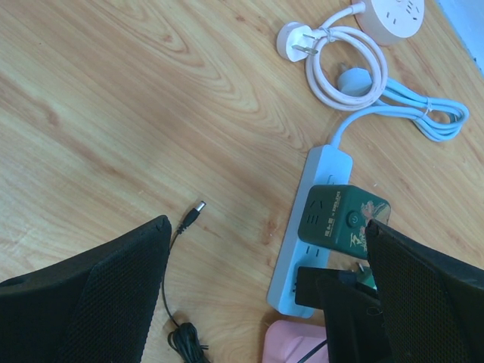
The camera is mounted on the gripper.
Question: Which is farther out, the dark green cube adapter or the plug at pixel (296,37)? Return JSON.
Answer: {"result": "plug"}

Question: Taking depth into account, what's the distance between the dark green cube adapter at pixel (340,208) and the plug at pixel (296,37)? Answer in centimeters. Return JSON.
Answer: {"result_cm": 17.4}

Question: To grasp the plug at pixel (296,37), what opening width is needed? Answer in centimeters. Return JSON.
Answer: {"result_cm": 3.8}

